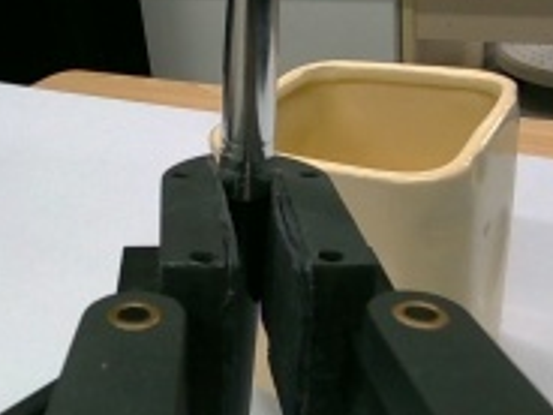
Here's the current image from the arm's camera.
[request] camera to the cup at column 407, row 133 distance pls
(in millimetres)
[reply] It's about 249 mm away.
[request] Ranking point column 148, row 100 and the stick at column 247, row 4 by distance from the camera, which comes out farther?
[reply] Point column 148, row 100.
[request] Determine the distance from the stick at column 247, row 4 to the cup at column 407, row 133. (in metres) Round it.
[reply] About 0.17 m, straight-line.
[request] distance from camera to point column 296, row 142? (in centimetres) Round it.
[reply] It's roughly 25 cm from the lens.
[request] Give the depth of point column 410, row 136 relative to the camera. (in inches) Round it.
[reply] About 10 in from the camera.
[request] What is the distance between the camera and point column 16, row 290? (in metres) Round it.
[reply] It's 0.33 m away.
